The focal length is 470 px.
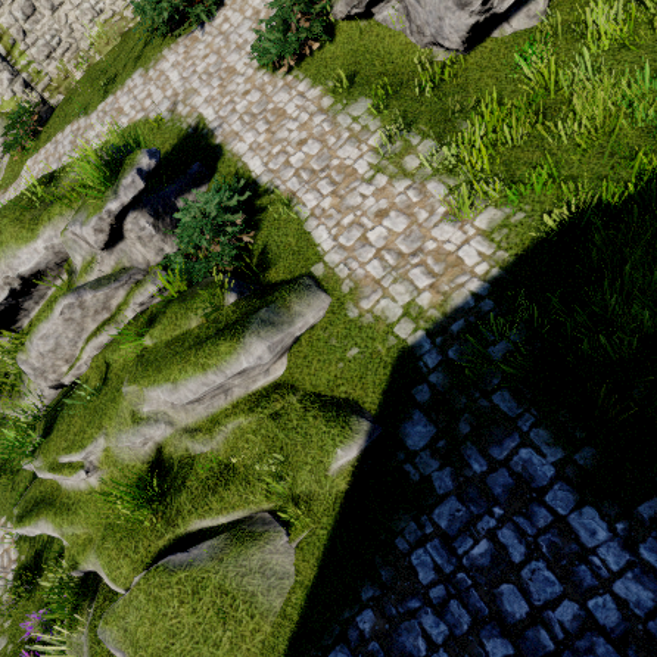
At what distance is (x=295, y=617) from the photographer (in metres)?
4.97

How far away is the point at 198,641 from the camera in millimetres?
5037

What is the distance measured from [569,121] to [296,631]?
23.6ft

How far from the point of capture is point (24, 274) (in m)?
10.5

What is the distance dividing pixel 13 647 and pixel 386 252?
11.1m

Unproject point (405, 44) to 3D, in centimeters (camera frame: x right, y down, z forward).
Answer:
(145, -524, 942)

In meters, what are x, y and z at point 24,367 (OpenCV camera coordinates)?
(-5.79, 0.79, 8.96)

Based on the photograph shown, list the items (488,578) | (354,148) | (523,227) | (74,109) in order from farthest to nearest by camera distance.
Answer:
(74,109) → (354,148) → (523,227) → (488,578)

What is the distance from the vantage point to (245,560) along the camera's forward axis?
5.33m

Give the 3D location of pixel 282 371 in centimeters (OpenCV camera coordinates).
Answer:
(-68, 67, 686)

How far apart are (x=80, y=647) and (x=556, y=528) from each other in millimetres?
6757

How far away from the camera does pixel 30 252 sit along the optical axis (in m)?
10.2

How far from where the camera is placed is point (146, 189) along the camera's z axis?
8.93 m

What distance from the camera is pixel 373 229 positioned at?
736 cm

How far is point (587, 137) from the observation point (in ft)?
21.5

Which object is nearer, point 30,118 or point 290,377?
point 290,377

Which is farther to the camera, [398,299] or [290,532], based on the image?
[398,299]

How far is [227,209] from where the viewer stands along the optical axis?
8.72m

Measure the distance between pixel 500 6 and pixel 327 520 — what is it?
25.6ft

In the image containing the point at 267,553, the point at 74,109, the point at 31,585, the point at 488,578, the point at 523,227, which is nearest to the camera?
the point at 488,578

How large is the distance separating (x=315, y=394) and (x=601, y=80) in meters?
5.92

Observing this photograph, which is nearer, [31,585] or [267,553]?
[267,553]

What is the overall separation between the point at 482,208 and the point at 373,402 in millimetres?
3052
